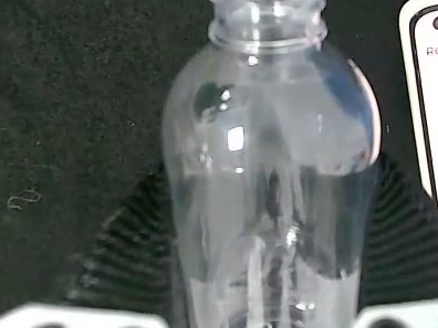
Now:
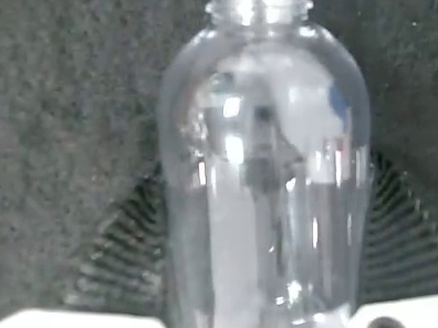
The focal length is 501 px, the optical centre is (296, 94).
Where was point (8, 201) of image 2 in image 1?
out of view
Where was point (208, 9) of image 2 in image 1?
moved
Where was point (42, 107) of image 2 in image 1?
out of view
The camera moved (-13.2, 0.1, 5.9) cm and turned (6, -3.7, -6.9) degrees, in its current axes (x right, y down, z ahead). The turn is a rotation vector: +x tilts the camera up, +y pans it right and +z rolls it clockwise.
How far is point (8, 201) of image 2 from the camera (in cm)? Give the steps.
Same point in image 1: out of view, so can't triangulate
Estimated depth: about 12.4 cm
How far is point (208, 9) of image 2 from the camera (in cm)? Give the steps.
Same point in image 1: it moved, so can't triangulate
Estimated depth: about 12.5 cm
